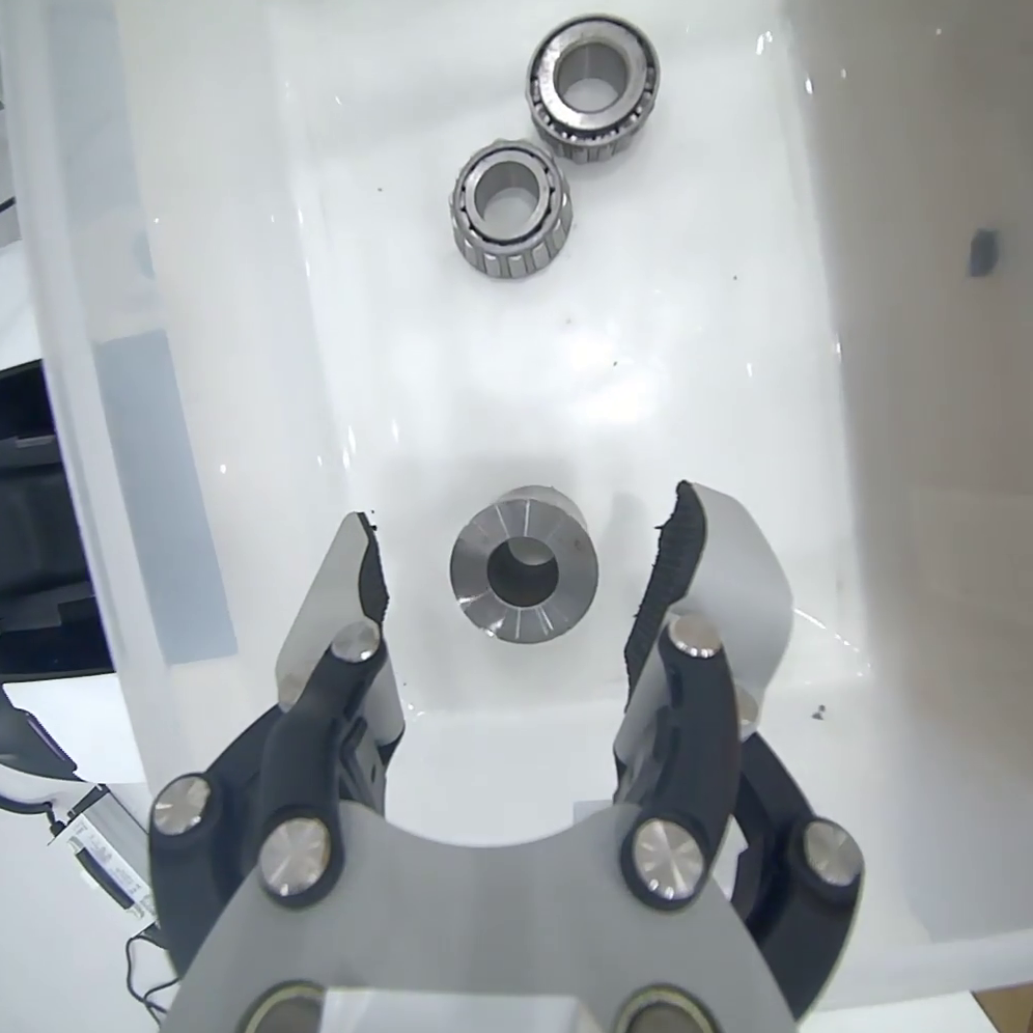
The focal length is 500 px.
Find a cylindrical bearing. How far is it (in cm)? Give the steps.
Location: (591, 48)
Opposite edges: (546, 141), (636, 28)
Span in the image = √((636 - 546)² + (141 - 28)²) = 144 px
True span ≈ 4.0 cm
Distance from the camera = focal length · true span / span in the image = 500 · 4.0 / 144 = 13.9 cm
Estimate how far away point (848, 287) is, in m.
0.143
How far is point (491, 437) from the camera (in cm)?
17.0
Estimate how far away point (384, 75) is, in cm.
15.8
